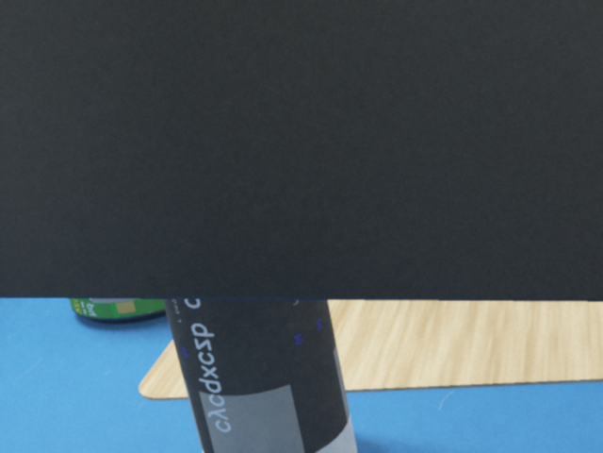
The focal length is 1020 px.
Of the surface at x=162, y=331 and the surface at x=511, y=262, which is a longer way from the camera?
the surface at x=162, y=331
How far does the surface at x=200, y=412 lie from the point of view of this shot? No need to be exact.
29 centimeters
In the actual world, the surface at x=162, y=331 is how far from the surface at x=354, y=324? No need to be exact.
9 centimeters
